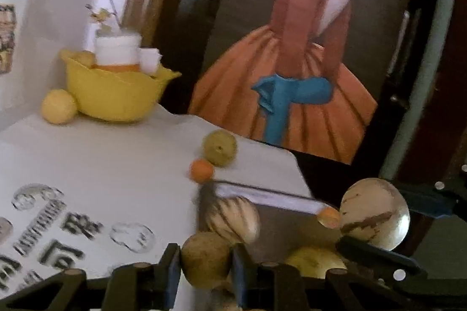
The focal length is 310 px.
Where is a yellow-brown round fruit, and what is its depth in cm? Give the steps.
Pixel: (206, 260)
Edges: (201, 288), (209, 232)
Size in the image = sqrt((209 - 201)^2 + (288 - 232)^2) = 57 px
Actual size ≈ 2.8 cm
Distance from the camera = focal length * actual size / size in the image = 310 * 2.8 / 57 = 15.2 cm
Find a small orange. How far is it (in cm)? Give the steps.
Pixel: (201, 170)
Edges: (190, 164), (212, 178)
Size in the image = sqrt((212 - 190)^2 + (178 - 164)^2) = 26 px
Actual size ≈ 3.4 cm
Distance from the camera = focal length * actual size / size in the image = 310 * 3.4 / 26 = 40.5 cm
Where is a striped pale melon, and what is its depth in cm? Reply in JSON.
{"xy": [233, 219], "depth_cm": 29.1}
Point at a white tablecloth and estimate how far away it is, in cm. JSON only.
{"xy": [55, 179], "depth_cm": 33.1}
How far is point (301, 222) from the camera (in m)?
0.389
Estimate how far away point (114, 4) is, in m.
0.566
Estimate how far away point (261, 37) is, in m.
0.817
